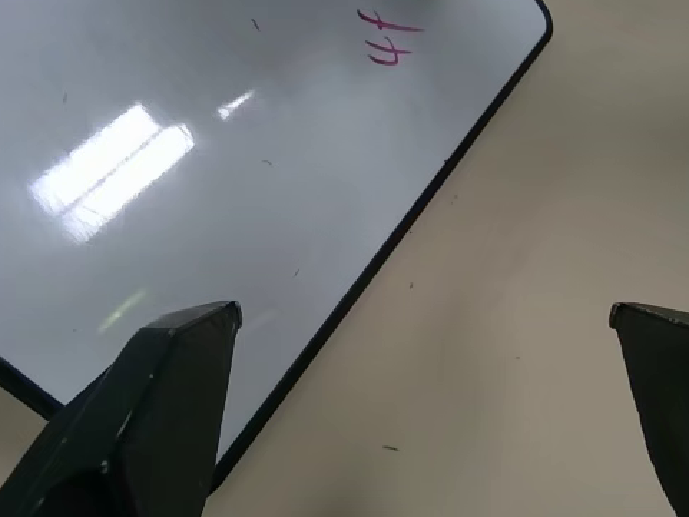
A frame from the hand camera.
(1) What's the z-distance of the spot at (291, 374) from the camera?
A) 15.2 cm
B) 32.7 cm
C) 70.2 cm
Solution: A) 15.2 cm
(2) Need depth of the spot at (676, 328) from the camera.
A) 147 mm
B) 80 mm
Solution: B) 80 mm
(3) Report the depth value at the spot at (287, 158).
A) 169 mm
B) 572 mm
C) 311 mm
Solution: A) 169 mm
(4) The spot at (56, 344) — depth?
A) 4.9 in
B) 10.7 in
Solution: A) 4.9 in
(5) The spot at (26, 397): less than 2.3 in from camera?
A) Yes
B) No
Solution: B) No
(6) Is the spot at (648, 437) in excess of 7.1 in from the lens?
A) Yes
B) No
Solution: B) No
